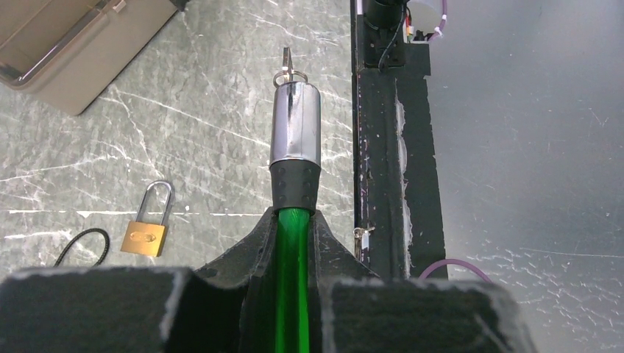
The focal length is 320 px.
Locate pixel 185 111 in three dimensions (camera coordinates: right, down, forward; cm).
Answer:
(-21.4, -11.5, 54.1)

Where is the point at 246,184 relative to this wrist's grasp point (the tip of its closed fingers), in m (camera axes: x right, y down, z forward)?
(-0.094, -0.007, 0.346)

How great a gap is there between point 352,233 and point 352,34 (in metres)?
0.361

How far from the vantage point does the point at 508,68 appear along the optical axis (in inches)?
21.18

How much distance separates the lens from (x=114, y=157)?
0.520 meters

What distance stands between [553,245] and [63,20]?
773 mm

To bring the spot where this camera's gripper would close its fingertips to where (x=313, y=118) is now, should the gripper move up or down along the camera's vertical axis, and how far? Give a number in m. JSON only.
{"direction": "up", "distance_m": 0.043}

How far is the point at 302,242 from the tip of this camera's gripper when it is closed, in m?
0.034

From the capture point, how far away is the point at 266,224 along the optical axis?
0.118 meters

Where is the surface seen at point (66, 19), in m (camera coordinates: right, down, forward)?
(-0.355, -0.231, 0.456)

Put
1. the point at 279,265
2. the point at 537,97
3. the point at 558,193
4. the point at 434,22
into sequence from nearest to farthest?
the point at 279,265 < the point at 558,193 < the point at 537,97 < the point at 434,22

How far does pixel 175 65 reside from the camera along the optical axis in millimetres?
572

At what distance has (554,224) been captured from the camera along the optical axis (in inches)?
17.88

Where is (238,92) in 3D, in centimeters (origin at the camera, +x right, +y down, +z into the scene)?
(-12.6, -14.9, 54.8)

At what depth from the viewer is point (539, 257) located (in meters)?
0.441

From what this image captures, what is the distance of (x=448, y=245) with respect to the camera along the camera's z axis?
1.476ft

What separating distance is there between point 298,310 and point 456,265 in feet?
1.316

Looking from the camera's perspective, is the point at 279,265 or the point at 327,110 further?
the point at 327,110

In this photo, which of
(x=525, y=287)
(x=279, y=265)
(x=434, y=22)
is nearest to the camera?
(x=279, y=265)

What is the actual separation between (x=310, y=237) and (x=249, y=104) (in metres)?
0.468

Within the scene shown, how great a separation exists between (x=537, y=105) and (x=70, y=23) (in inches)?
28.99

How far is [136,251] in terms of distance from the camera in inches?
17.93

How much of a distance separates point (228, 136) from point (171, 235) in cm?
17.9

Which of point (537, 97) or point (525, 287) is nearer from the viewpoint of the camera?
point (525, 287)

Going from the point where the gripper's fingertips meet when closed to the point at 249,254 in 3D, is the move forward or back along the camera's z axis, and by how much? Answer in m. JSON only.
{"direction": "back", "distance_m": 0.060}

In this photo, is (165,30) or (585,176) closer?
(585,176)

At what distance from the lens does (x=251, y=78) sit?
556mm
